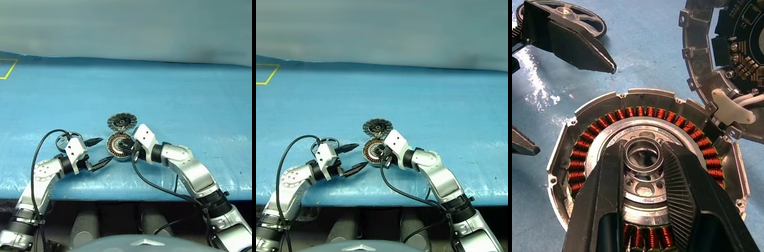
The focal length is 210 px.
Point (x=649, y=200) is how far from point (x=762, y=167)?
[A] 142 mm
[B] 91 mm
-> B
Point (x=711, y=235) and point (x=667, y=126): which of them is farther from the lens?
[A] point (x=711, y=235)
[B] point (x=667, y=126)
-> B
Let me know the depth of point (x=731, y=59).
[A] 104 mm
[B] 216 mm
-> A
